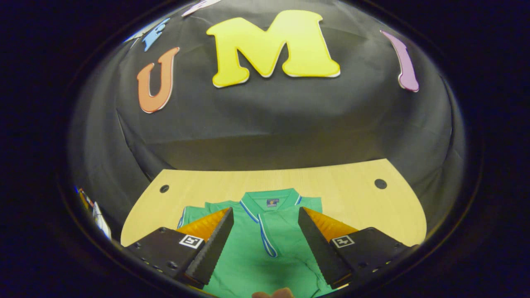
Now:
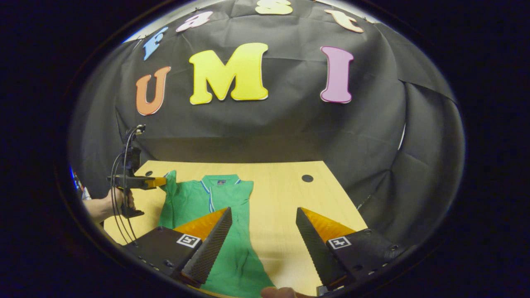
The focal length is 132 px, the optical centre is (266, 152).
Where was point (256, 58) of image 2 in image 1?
[311, 24]
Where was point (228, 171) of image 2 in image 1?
[279, 183]
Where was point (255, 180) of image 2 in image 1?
[322, 195]
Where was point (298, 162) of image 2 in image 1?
[364, 163]
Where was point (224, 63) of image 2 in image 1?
[264, 29]
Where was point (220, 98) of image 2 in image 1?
[264, 74]
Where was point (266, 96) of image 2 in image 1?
[337, 72]
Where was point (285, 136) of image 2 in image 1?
[358, 131]
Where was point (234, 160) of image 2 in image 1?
[285, 167]
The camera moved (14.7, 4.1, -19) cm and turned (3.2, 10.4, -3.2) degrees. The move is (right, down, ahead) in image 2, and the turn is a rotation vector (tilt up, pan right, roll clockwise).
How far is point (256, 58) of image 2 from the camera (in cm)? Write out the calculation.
In image 1: (311, 24)
Lens distortion: too large to triangulate
Depth ~ 39.5 cm
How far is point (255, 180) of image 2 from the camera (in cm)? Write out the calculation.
In image 1: (322, 195)
Lens distortion: too large to triangulate
Depth ~ 56.1 cm
